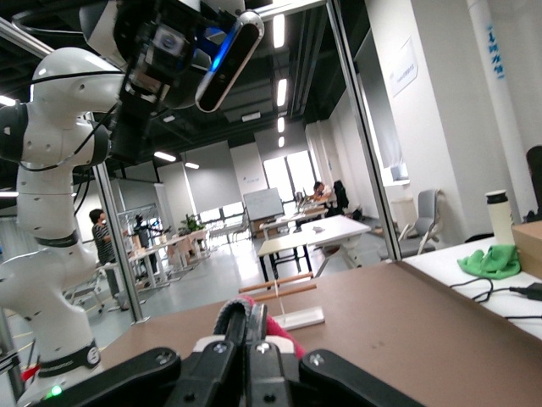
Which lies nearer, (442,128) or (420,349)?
(420,349)

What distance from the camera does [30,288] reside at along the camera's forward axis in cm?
66.9

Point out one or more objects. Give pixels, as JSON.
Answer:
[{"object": "cloth", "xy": [283, 332]}]

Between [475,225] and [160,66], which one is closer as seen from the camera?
[160,66]

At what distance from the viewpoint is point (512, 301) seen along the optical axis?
0.792 m

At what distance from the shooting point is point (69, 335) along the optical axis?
737mm

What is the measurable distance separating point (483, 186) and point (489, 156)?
238 mm

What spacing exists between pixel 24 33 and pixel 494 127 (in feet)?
9.504

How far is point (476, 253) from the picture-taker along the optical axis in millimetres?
1082

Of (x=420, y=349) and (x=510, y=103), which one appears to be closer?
(x=420, y=349)

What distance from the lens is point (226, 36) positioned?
300 mm

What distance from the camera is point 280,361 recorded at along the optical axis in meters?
0.111

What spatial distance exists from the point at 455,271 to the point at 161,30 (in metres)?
1.135

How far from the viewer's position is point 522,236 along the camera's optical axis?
0.925m

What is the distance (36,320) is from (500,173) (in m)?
2.939

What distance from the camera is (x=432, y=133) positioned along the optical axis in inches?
107.14

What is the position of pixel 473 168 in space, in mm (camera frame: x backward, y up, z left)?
(-2531, 285, -1562)

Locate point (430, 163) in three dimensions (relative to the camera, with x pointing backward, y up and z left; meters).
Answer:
(-2.886, 0.369, -1.394)
